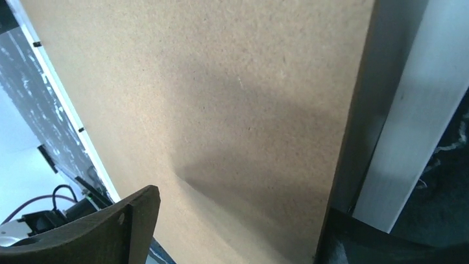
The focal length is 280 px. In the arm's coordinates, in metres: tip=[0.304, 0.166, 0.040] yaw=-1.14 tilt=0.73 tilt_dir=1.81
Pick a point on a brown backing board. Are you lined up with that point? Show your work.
Brown backing board: pixel (209, 84)
Spot straight below the gripper: (222, 191)
Error right in the image ~ 0.001 m
Error up in the image ~ 0.064 m
Image right, in the arm's axes = (cos(yaw), sin(yaw)) = (cos(-1.14), sin(-1.14)) = (0.418, -0.909)
Image up, in the arm's axes = (-sin(yaw), cos(yaw)) = (0.909, 0.418)
Move = error right * image right + error up * image up = 0.001 * (0.418, -0.909) + 0.064 * (0.909, 0.418) = (0.059, 0.026) m
Goal = tip + move = (0.304, 0.166) + (0.059, 0.026) = (0.363, 0.192) m
Length of the move = sqrt(0.059**2 + 0.026**2) = 0.064 m
Lined up (within 0.02 m)? 0.064 >= 0.02, so no
